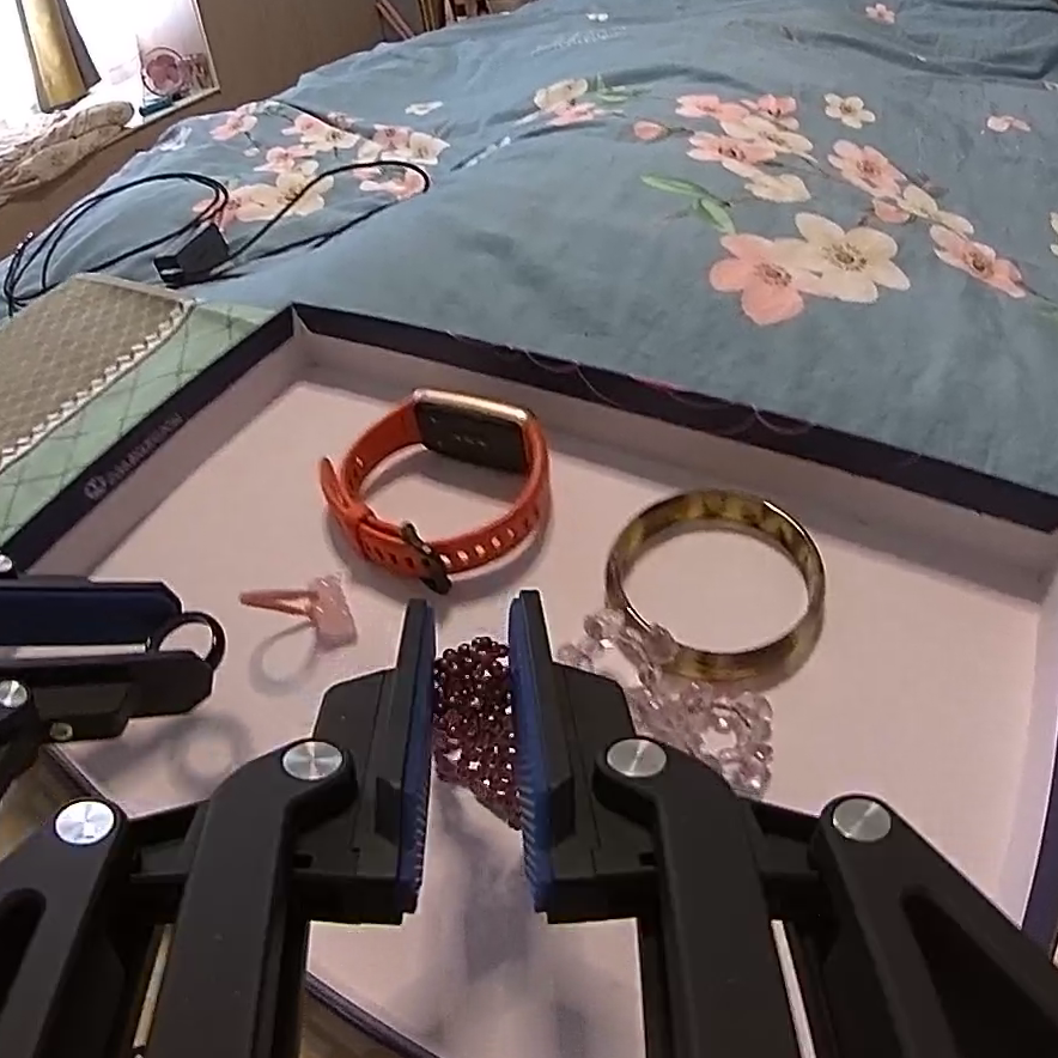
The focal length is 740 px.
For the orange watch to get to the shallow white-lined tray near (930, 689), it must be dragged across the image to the right.
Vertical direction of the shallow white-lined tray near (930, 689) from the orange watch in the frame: down
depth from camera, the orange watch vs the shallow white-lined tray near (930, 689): farther
